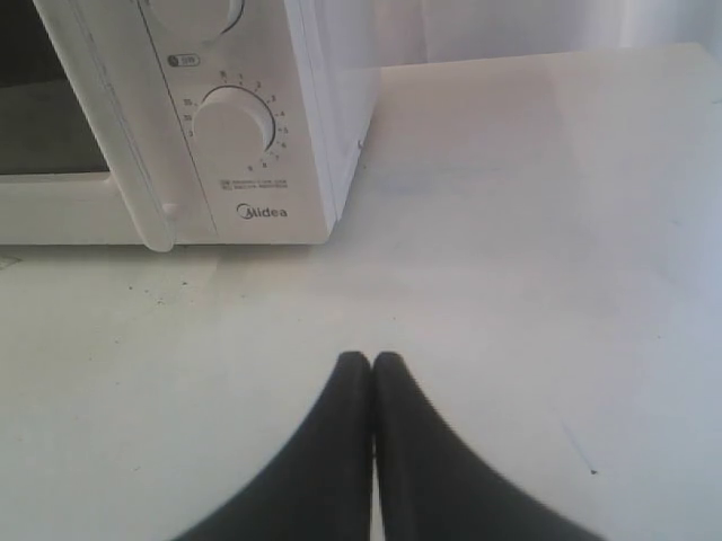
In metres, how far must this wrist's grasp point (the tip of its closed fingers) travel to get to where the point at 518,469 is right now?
0.172

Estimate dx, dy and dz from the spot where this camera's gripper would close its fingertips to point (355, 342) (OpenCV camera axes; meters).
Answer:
(-0.004, 0.024, 0.215)

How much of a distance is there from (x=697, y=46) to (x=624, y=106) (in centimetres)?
18.9

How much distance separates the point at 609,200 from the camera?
16.63 inches

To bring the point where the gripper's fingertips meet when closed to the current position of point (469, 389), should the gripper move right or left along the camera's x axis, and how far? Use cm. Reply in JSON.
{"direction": "right", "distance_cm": 5.7}

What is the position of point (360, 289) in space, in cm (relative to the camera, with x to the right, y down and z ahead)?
(0.0, 2.8, 37.4)

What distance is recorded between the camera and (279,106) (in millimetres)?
326

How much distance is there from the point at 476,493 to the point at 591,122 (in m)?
0.519

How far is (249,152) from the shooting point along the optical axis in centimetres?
33.8

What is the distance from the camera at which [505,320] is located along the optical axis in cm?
33.5

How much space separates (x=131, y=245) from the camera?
1.460 ft

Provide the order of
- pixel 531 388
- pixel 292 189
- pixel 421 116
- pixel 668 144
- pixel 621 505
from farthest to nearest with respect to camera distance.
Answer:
pixel 421 116
pixel 668 144
pixel 292 189
pixel 531 388
pixel 621 505

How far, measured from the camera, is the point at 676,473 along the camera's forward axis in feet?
0.820

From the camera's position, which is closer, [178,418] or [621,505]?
[621,505]

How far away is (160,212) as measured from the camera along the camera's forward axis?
0.375 meters

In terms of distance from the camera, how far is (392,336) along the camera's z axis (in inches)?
13.18

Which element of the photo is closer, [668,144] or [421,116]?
[668,144]

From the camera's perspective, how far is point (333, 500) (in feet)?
0.215

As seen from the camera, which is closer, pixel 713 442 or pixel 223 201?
pixel 713 442

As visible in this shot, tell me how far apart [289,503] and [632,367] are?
281 millimetres

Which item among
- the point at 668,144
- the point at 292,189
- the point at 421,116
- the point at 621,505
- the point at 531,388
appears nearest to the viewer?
the point at 621,505

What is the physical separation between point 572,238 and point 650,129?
0.184m

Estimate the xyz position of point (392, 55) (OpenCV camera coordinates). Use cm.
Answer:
(4.3, -25.8, 75.1)

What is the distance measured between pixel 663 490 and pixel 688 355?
8.5cm

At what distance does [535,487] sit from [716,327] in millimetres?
148

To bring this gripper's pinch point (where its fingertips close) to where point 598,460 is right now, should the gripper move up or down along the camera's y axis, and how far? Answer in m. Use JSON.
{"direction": "down", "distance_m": 0.065}

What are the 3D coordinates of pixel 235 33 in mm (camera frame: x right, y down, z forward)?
(-67, -114, 299)
